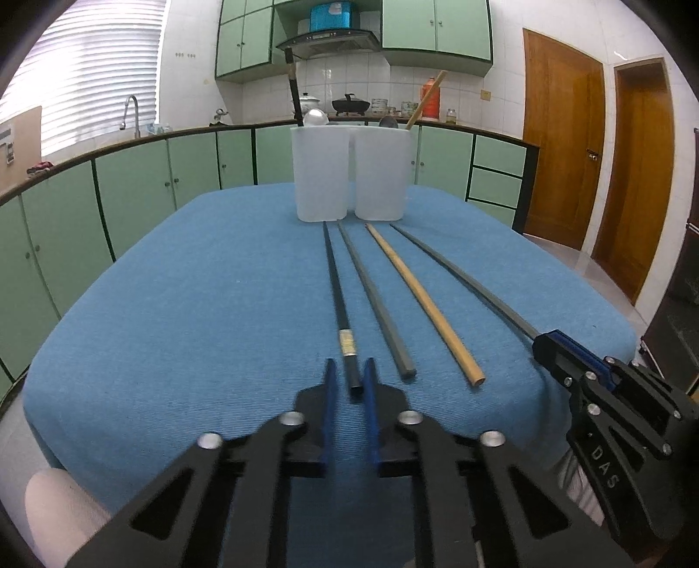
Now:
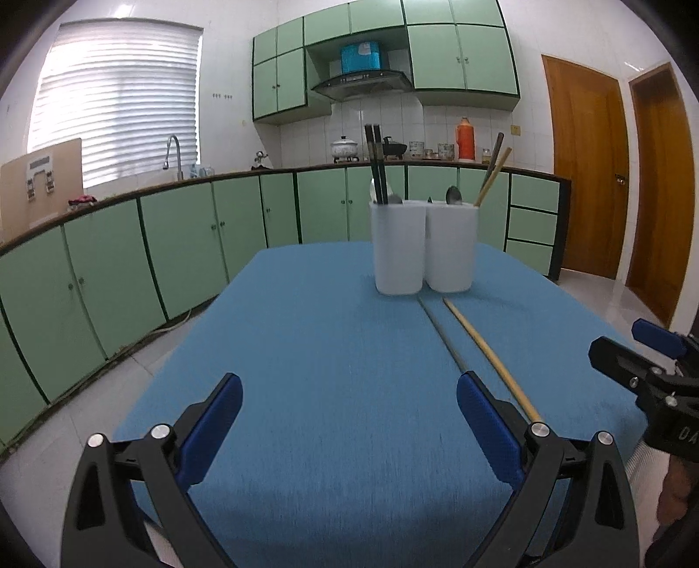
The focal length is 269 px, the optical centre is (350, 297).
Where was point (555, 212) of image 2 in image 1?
[520, 176]
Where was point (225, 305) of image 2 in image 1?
[148, 240]
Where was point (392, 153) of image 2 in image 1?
[354, 109]
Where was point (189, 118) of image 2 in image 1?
[150, 78]
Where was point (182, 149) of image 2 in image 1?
[141, 109]
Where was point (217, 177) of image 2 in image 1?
[173, 134]
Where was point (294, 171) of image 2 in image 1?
[252, 127]
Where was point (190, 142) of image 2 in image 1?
[150, 101]
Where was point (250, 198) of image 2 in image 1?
[205, 154]
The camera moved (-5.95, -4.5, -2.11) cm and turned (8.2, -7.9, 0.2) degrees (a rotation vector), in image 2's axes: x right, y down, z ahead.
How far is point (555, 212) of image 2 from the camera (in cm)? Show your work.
Match in image 1: (520, 176)
Lens distortion: too large to triangulate
Estimated depth ≈ 135.4 cm
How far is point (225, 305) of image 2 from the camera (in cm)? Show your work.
Match in image 1: (148, 240)
Lens distortion: too large to triangulate
Estimated depth ≈ 35.5 cm
